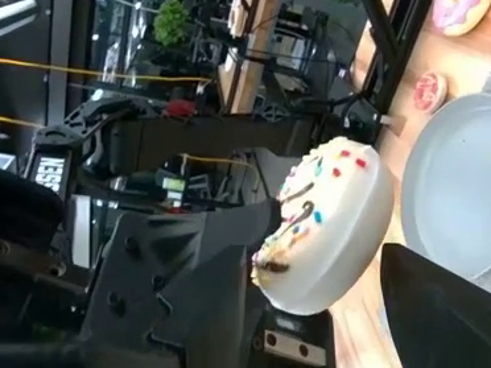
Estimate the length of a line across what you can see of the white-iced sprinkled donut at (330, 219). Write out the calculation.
Real span: about 4.3 cm
Opposite edges: (292, 313), (360, 143)
Span in the image = sqrt((360 - 292)^2 + (313 - 143)^2) = 183 px
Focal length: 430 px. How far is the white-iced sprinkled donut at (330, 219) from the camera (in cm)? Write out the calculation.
Depth = focal length * real span / span in the image = 430 * 4.3 / 183 = 10.1 cm
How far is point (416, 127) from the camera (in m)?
0.594
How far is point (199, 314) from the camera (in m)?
0.069
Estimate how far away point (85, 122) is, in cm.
43.5
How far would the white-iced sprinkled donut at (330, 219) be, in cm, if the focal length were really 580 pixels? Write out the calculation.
Depth = focal length * real span / span in the image = 580 * 4.3 / 183 = 13.6 cm
